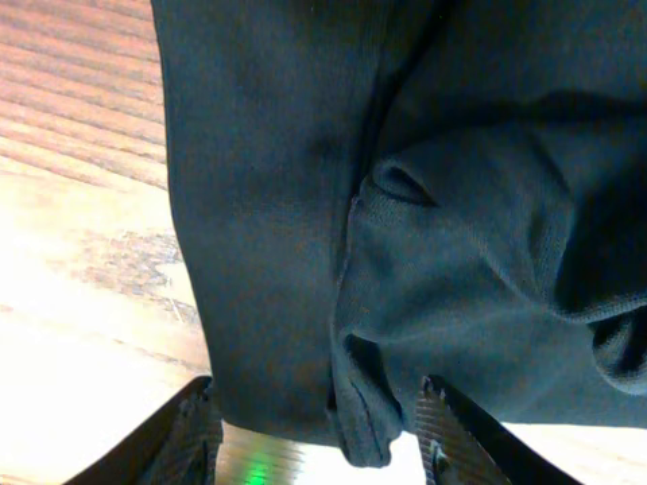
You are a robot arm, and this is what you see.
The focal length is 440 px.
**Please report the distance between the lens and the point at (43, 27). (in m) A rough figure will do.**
Around 0.14 m.

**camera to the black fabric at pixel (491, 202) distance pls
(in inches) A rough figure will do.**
Around 5 in.

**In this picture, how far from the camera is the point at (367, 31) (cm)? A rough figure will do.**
Around 13 cm.

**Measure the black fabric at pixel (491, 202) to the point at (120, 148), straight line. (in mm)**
Around 127 mm.

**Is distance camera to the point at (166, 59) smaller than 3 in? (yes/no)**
No.

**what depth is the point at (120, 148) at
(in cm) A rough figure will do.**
Around 16 cm.

